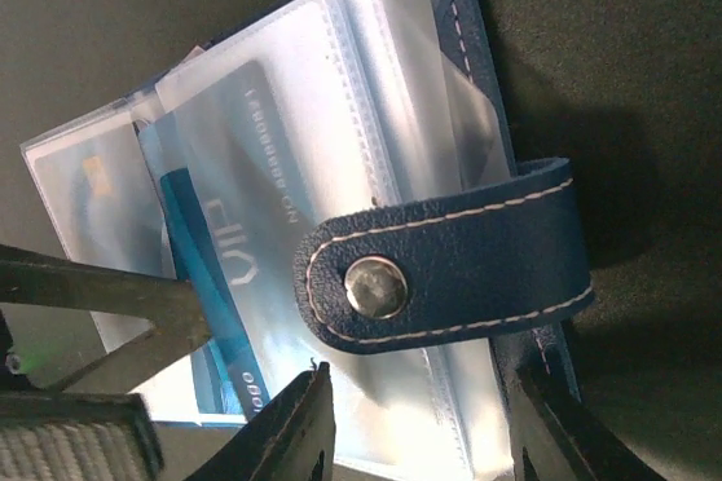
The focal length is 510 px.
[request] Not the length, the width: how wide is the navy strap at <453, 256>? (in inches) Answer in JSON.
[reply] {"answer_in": 0.8}
